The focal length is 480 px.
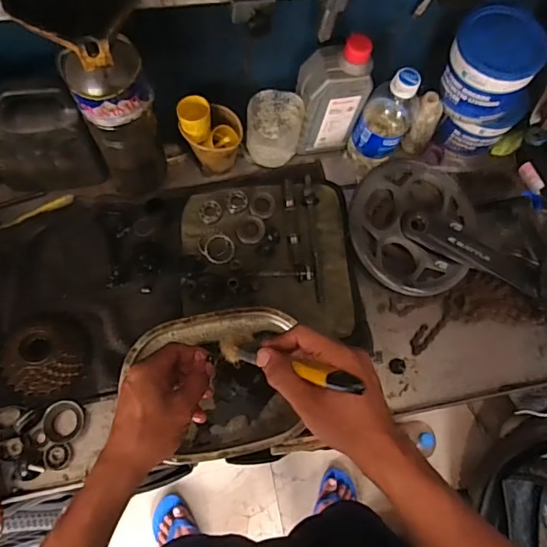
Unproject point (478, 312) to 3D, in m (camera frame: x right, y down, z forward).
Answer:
(0.256, 0.047, 0.621)

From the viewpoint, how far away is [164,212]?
0.625 m

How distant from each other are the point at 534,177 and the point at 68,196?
638 millimetres

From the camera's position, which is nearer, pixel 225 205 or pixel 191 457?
pixel 191 457

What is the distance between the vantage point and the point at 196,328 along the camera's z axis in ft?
1.871

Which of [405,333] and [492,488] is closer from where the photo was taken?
[405,333]

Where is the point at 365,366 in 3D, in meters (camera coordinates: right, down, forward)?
(0.080, 0.081, 0.432)

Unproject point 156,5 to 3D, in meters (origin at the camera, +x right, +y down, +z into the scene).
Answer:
(-0.112, -0.255, 0.446)

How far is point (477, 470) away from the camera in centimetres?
129.1

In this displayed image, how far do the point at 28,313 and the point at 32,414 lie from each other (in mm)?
123

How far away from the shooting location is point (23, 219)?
0.596 meters

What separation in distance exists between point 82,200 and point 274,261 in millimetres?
266

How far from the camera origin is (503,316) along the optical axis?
62.9 cm

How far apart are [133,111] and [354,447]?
37.3 cm

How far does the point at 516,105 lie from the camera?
0.629m

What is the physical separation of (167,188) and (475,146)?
43.3cm

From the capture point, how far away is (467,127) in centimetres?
64.9

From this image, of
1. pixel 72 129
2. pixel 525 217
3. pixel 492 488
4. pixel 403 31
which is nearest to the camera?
pixel 72 129

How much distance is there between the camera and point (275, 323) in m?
0.565

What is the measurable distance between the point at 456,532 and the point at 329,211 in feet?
1.320

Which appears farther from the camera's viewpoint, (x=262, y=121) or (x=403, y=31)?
(x=262, y=121)

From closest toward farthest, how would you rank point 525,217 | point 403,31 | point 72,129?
point 72,129 < point 403,31 < point 525,217

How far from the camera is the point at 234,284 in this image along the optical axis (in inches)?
23.57
